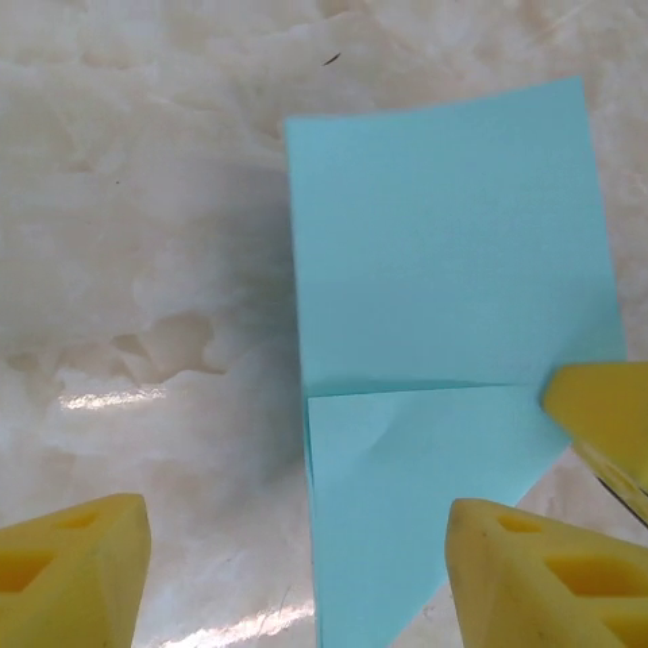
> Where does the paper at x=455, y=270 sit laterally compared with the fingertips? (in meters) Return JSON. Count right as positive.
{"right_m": 0.05}
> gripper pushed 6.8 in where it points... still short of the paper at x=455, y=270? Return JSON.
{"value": false}
